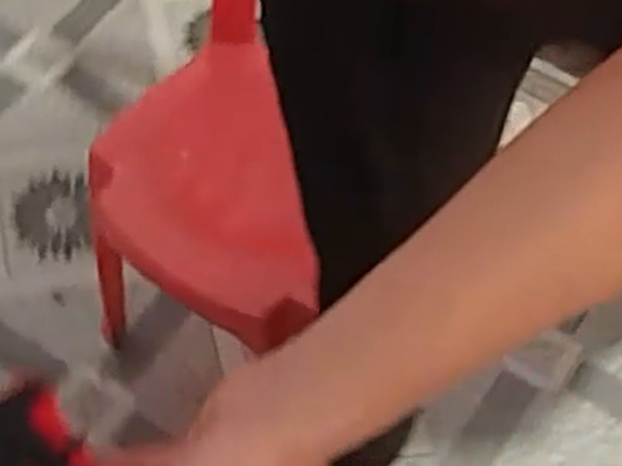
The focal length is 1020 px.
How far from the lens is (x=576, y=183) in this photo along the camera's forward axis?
350 millimetres

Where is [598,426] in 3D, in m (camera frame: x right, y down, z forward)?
(0.336, 0.227, 1.189)

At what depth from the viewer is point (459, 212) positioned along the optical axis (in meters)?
0.382

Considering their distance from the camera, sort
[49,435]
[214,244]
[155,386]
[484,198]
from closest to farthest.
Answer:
[484,198] → [49,435] → [214,244] → [155,386]

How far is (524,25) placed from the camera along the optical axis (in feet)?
2.006

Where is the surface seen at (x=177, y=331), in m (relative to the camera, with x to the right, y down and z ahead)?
(-0.164, 0.121, 1.243)

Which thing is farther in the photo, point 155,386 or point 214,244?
point 155,386

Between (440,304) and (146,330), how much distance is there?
35.71 inches

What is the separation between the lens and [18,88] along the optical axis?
4.711ft

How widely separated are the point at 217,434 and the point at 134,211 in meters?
0.584

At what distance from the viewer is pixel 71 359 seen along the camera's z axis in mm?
1216

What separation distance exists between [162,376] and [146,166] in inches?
12.70

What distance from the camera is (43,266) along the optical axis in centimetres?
128.5

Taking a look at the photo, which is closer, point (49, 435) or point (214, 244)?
point (49, 435)

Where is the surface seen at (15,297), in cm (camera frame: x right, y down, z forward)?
(-36.7, 8.0, 125.6)

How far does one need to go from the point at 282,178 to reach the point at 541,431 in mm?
442

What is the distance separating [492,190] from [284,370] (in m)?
0.108

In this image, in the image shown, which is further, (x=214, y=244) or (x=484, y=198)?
(x=214, y=244)

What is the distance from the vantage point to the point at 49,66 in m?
1.454

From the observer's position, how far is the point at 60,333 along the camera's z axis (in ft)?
4.027

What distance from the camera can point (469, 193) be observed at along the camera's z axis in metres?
0.382

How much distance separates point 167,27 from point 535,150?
1.198 metres

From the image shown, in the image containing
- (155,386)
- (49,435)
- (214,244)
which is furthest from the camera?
(155,386)
